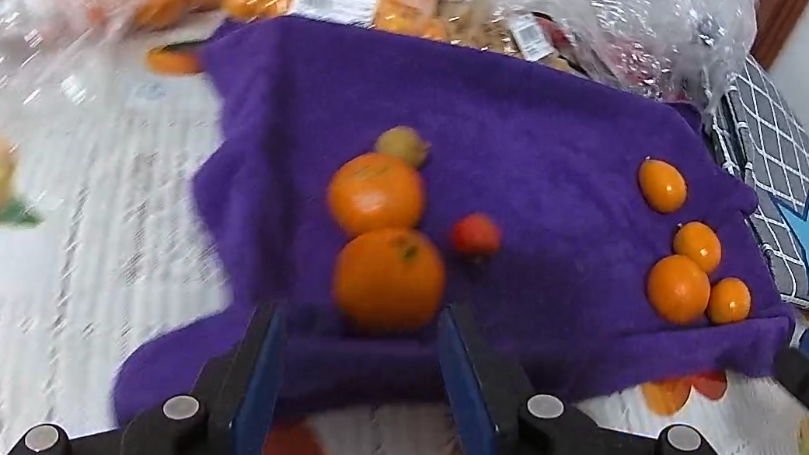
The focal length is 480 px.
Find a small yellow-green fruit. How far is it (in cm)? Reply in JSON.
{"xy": [402, 143], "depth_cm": 23.7}
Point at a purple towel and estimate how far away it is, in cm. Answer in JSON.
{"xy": [526, 153], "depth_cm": 29.0}
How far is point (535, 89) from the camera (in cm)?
31.2
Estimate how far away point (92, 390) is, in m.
0.14
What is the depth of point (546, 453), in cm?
6.7
